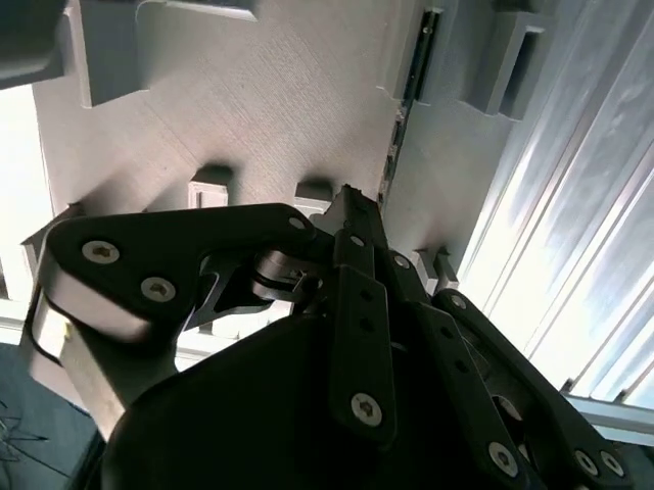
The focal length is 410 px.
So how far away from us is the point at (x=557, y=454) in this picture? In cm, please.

The camera is 8.2 cm from the point at (x=557, y=454).

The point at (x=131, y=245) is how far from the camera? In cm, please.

I'd estimate 8.2 cm.

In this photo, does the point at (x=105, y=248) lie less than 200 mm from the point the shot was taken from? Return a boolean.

true

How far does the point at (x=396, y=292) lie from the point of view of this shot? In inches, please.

About 4.5 in from the camera.

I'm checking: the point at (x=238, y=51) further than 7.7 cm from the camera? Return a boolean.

true

